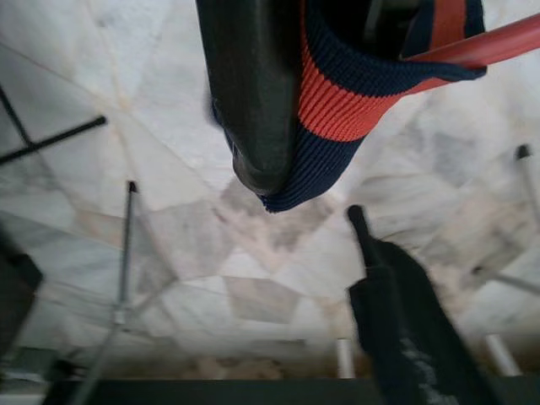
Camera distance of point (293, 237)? 100.3 centimetres.
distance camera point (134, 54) 73.4 centimetres.
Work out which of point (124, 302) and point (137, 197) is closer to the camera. Point (124, 302).
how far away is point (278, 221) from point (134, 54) 55.1 centimetres.
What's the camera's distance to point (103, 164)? 88.8 centimetres.
